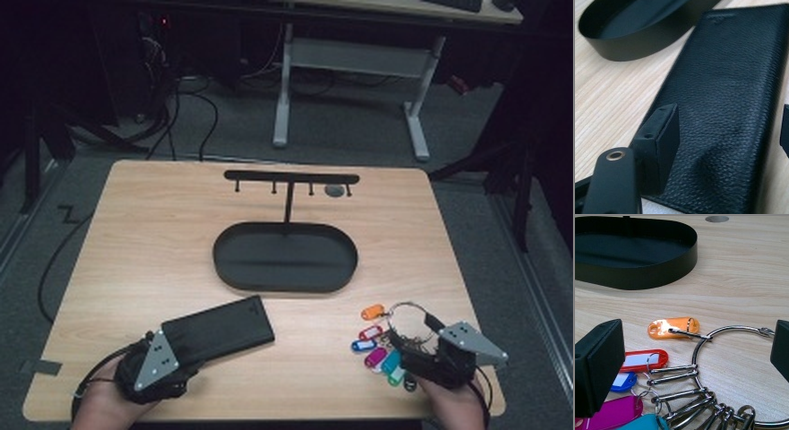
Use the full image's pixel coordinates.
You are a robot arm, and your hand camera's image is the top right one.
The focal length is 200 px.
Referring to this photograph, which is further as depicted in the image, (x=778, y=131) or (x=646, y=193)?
(x=778, y=131)

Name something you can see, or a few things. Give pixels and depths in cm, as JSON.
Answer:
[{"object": "wallet", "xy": [728, 89], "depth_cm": 14.1}]

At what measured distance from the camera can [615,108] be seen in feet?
0.65

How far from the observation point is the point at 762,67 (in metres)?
0.14

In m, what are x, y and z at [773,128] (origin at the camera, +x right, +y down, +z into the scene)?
(0.059, 0.014, 0.121)

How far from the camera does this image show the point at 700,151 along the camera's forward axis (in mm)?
123

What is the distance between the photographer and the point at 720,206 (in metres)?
0.10

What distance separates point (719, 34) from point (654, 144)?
0.14 meters

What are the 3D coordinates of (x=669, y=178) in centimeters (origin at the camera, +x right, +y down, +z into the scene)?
(-0.7, 4.3, 12.2)

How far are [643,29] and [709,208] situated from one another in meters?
0.18

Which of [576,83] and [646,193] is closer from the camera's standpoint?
[646,193]

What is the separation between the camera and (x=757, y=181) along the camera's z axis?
0.337 ft

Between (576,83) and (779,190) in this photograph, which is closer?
(779,190)

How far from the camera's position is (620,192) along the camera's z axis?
0.179ft

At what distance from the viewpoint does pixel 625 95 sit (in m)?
0.21

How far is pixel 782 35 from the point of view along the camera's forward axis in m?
0.15

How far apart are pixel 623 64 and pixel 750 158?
0.18 metres

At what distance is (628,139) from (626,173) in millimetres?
114
